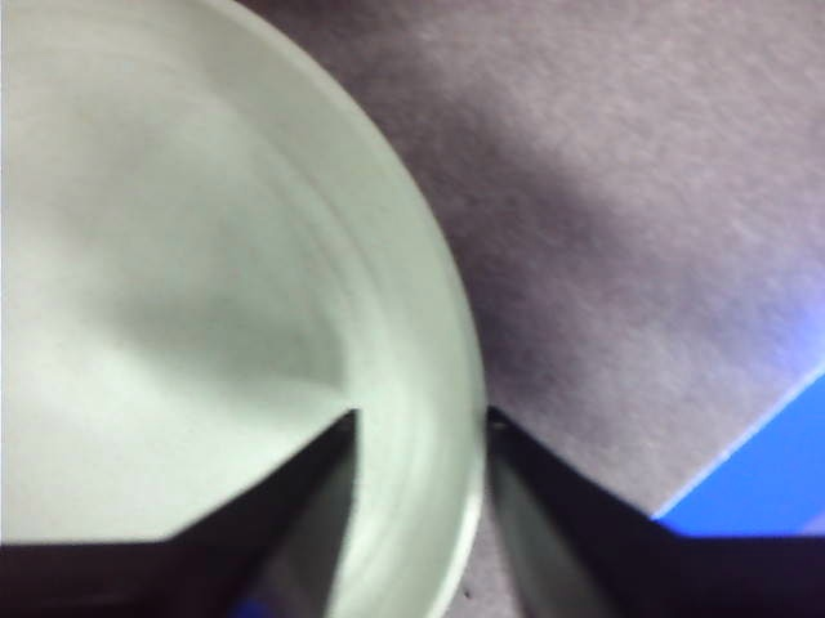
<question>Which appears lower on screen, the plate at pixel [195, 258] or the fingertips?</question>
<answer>the fingertips</answer>
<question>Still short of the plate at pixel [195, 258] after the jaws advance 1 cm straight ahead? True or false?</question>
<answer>true</answer>
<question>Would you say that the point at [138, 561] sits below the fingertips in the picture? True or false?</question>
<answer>true</answer>
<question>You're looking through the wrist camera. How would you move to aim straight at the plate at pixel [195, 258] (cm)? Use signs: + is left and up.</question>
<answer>(+5.7, +3.2)</answer>
